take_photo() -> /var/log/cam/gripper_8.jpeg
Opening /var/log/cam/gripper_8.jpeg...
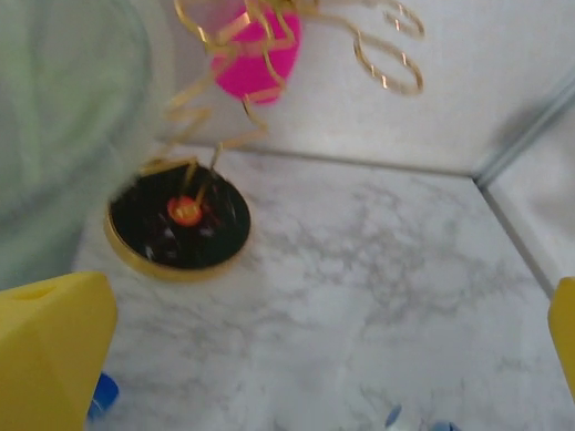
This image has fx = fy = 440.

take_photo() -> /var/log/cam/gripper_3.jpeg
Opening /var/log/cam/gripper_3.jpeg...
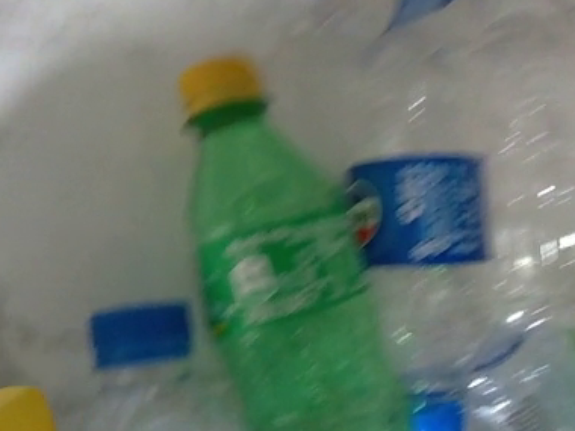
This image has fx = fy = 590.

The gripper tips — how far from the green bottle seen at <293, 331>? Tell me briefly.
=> I'd put it at 9.5 cm.
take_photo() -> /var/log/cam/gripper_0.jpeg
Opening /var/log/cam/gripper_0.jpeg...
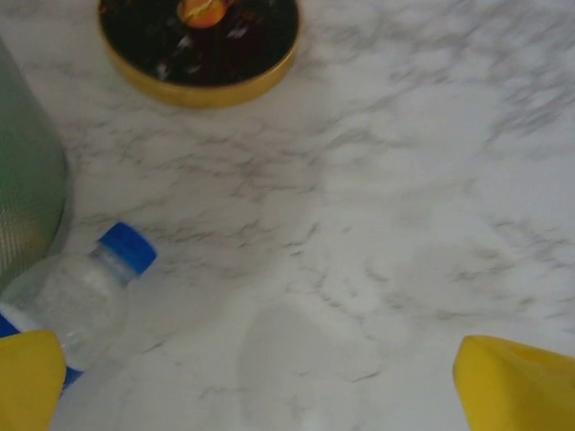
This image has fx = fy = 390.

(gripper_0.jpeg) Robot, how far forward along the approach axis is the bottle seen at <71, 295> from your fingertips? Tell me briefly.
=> About 8.4 cm.
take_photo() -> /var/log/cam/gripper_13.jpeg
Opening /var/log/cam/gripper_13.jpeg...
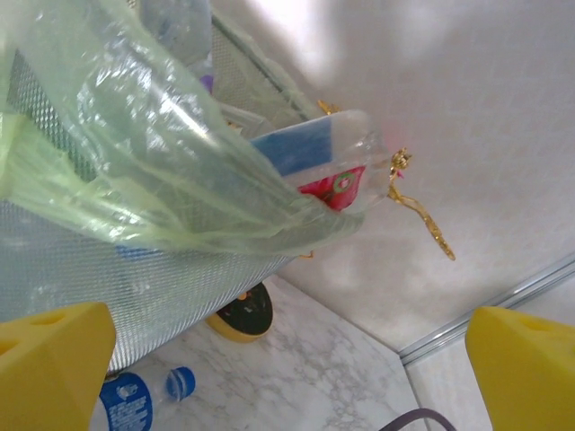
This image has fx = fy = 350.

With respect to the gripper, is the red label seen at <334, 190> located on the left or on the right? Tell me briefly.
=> Pretty sure it's right.
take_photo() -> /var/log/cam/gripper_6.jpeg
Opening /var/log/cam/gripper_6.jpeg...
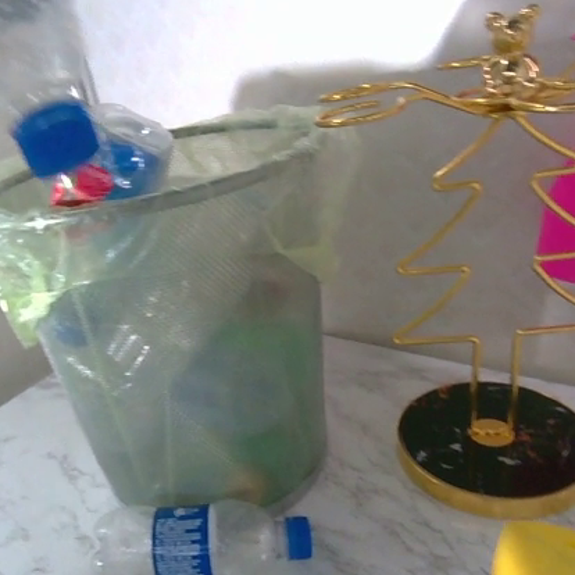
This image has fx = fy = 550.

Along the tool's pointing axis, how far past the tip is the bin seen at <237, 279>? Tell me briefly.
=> About 24.7 cm.
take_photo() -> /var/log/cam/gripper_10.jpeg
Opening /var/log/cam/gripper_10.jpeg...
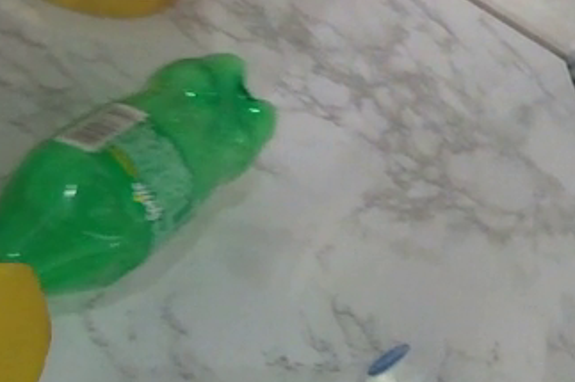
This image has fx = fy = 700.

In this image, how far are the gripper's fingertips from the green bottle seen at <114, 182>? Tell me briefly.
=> Something like 18.3 cm.
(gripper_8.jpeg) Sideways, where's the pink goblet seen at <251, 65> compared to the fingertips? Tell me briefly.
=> 8.2 cm left, more or less.
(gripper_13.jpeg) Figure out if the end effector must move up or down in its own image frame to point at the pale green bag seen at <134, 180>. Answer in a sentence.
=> Head up to aim at the pale green bag seen at <134, 180>.
